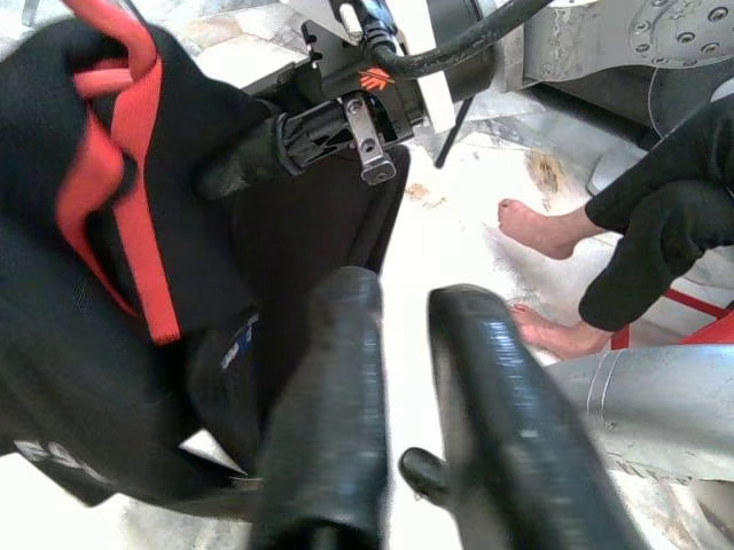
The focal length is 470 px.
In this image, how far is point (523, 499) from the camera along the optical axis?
0.061 meters

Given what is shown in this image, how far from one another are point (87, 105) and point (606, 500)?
0.545 ft

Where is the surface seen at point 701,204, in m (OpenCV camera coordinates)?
(0.522, -0.109, 0.717)

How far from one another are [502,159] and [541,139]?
0.611ft

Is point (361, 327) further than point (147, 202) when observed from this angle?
No

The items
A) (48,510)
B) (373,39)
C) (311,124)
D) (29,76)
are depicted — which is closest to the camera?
(29,76)

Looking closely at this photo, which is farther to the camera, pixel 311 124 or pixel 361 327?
pixel 311 124

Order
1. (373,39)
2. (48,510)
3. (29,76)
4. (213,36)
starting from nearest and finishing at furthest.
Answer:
(29,76) < (373,39) < (48,510) < (213,36)

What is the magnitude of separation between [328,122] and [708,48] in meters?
0.169

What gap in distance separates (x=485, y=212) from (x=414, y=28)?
1053mm

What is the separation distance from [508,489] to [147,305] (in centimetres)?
16.4

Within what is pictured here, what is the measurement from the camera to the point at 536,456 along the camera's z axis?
0.064 metres

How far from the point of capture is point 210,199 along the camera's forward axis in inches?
7.97

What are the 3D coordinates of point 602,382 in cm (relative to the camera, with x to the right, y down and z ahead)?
(18.3, 8.4, 35.9)

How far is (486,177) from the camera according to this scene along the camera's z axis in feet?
4.048

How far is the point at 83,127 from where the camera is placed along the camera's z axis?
0.141 metres

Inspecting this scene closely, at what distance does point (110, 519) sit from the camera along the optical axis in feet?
2.311

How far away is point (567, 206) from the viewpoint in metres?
1.254

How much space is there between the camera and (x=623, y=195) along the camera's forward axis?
0.814 m

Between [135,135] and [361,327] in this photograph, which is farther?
[135,135]

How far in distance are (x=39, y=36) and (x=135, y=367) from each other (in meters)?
0.121

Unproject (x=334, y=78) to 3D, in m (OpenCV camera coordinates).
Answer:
(-0.014, -0.082, 0.195)

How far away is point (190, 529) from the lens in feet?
2.364
